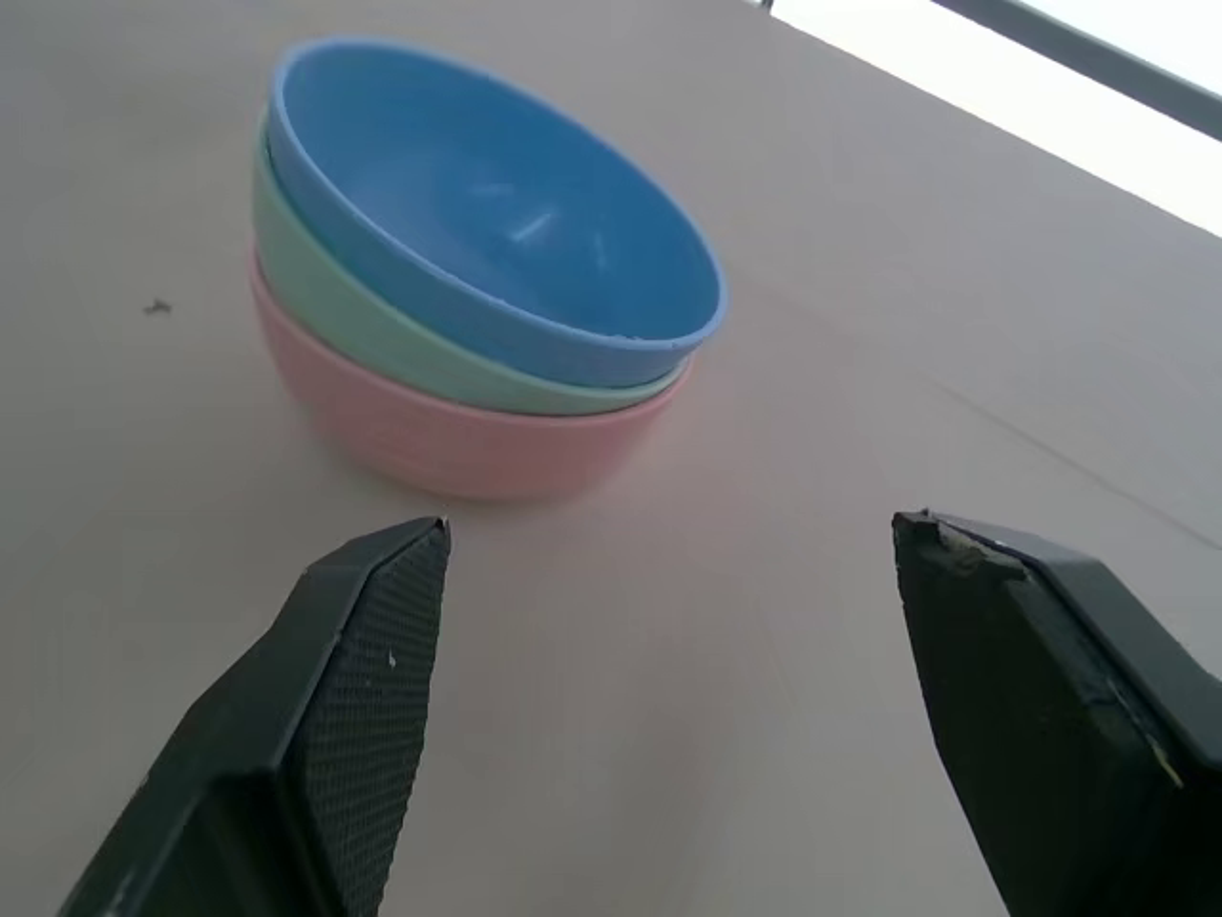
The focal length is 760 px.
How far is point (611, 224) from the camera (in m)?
0.274
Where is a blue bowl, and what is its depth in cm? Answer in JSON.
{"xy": [478, 209], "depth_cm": 26.8}
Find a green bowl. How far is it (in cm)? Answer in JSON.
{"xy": [312, 285], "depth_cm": 18.3}
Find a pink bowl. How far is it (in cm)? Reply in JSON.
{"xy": [434, 444], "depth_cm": 20.1}
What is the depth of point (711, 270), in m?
0.247
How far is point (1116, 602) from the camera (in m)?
0.066
